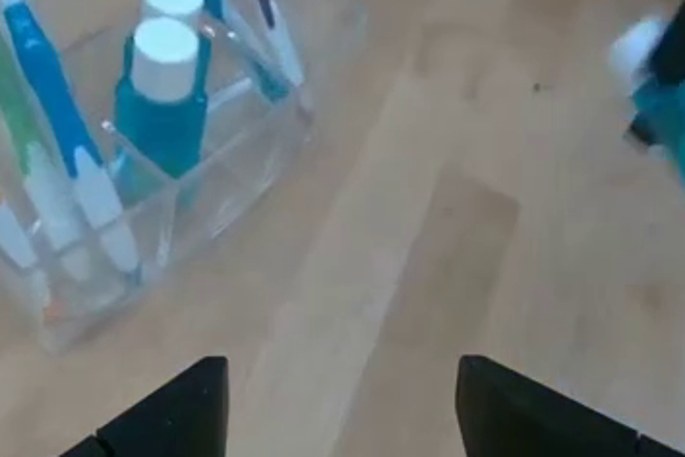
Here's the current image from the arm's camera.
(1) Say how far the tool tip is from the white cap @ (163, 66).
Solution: About 15.1 centimeters
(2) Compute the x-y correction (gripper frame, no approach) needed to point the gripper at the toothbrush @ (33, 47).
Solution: Left by 8.9 centimeters, up by 5.3 centimeters
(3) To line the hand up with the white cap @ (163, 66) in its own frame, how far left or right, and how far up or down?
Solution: Left by 5.2 centimeters, up by 4.7 centimeters
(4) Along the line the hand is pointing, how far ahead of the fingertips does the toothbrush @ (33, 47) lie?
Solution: About 11.2 centimeters
